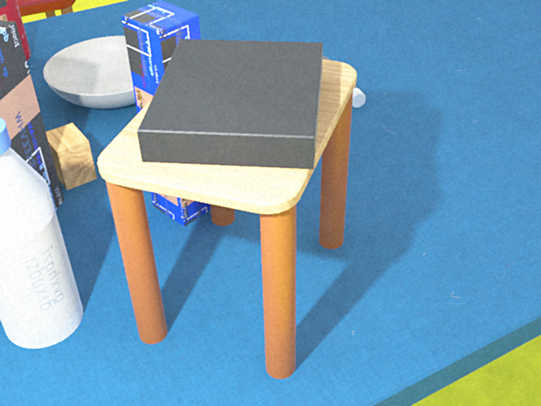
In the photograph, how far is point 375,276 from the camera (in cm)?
53.7

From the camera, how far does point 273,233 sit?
14.89 inches

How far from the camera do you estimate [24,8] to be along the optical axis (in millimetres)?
1502

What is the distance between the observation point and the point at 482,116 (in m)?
0.721

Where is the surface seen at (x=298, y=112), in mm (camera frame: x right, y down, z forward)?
(16, -52, 387)

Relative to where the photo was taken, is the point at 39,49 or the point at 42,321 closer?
the point at 42,321

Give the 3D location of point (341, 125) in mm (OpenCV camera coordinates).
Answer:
(51, -56, 487)

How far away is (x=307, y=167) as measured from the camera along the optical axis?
1.247 ft

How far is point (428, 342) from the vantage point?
48.3 centimetres

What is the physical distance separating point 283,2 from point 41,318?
0.650 meters

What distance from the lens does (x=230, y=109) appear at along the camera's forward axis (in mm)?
391

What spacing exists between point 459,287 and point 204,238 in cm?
21.3

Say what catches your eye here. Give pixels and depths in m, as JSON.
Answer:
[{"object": "box", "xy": [236, 105], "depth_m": 0.395}, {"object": "bowl", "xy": [93, 74], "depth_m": 0.799}]

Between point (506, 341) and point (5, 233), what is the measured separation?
0.359 meters

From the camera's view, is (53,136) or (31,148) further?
(53,136)

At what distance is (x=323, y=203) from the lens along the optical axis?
53.7 cm

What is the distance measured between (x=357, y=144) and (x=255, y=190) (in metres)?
0.336

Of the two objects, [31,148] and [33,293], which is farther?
[31,148]
